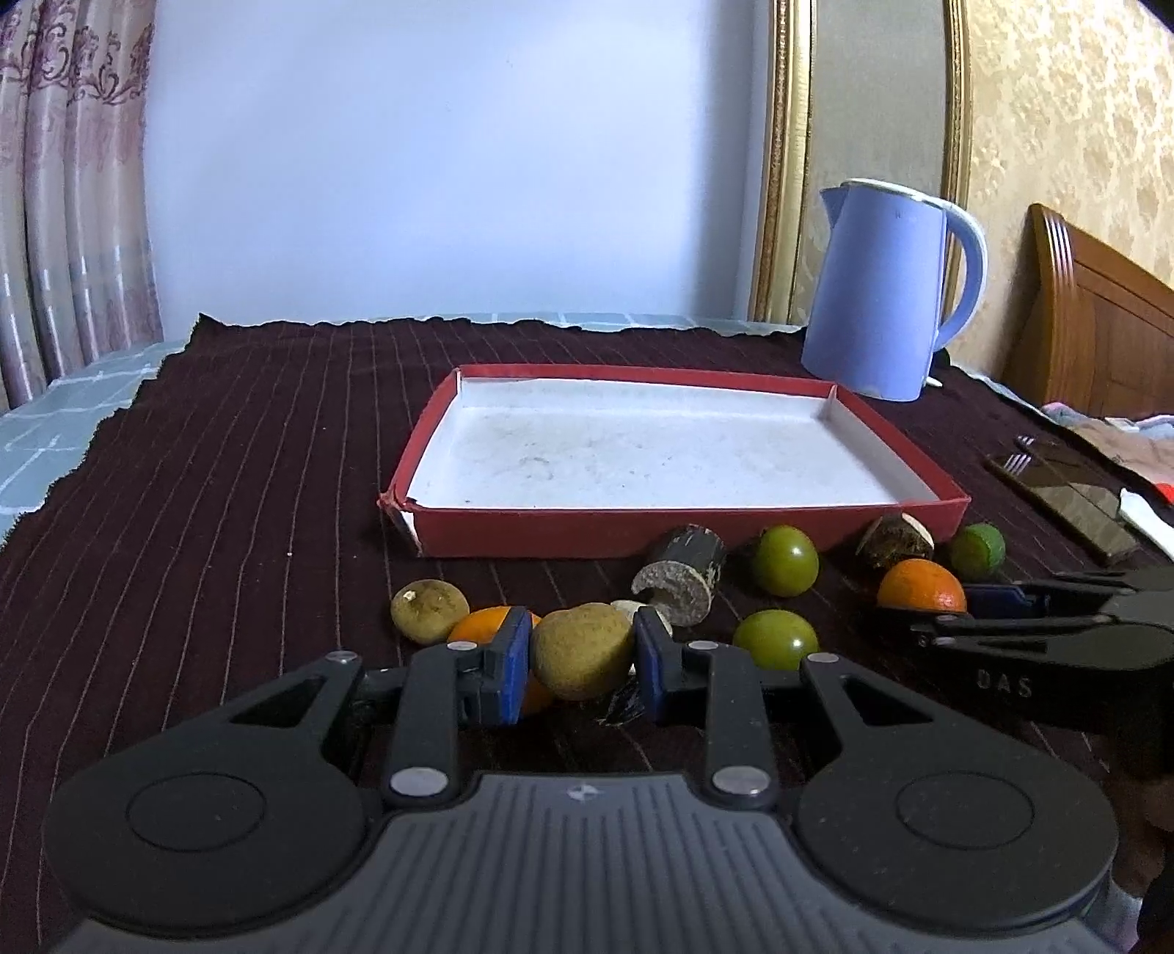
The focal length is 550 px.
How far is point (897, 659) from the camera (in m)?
0.205
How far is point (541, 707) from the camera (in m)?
0.176
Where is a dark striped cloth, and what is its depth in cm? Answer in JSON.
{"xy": [218, 544], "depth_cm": 24.4}
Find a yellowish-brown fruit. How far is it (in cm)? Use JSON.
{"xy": [580, 650], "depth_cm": 13.1}
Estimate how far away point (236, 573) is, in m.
0.228
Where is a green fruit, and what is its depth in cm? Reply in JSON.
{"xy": [784, 564], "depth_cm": 23.2}
